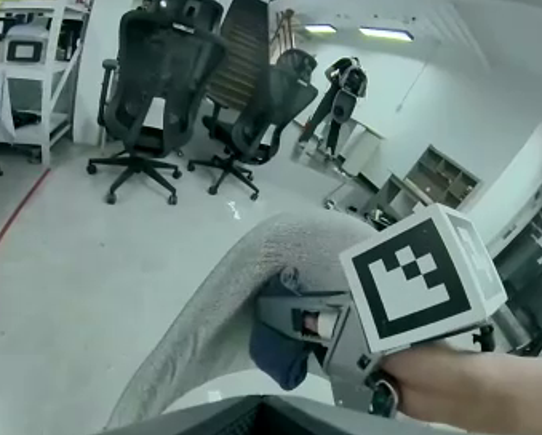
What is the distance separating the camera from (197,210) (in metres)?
1.593

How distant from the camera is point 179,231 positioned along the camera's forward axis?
134.5 centimetres

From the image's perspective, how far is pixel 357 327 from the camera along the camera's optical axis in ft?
0.441

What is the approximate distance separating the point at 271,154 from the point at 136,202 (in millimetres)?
1043

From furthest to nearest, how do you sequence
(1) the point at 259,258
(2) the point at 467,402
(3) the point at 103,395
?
1. (3) the point at 103,395
2. (1) the point at 259,258
3. (2) the point at 467,402

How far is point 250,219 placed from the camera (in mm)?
1794

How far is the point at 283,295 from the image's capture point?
24.1 centimetres

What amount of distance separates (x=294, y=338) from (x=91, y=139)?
224.8cm

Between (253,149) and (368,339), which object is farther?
(253,149)

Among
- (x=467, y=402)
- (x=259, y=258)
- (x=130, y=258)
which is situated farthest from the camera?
(x=130, y=258)

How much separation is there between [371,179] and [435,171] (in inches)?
39.05

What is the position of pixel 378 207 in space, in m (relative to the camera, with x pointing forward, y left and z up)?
(3.108, -1.396, 0.173)

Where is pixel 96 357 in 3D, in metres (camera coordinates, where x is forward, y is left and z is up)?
(0.610, 0.597, -0.445)

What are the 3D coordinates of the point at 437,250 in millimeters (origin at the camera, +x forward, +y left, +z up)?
(115, -88, -13)

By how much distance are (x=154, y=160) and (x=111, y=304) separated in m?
1.162

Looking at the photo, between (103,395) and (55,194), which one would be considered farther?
(55,194)

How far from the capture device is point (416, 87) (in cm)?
331.6

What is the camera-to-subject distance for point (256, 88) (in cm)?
158.9

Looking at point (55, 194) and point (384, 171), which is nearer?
point (55, 194)

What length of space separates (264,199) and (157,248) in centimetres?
120.6

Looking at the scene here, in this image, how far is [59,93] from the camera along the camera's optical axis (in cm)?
149.3

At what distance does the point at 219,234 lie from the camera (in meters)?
1.489

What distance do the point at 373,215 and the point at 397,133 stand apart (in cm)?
159.1
